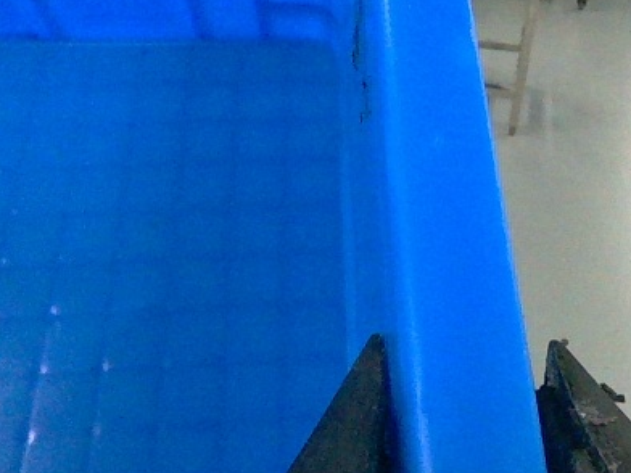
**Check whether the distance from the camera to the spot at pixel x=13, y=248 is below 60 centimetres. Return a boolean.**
True

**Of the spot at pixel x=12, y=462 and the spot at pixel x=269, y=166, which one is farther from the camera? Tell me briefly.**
The more distant is the spot at pixel x=269, y=166.

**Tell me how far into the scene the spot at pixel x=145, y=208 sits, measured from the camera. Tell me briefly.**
The depth is 26 centimetres.

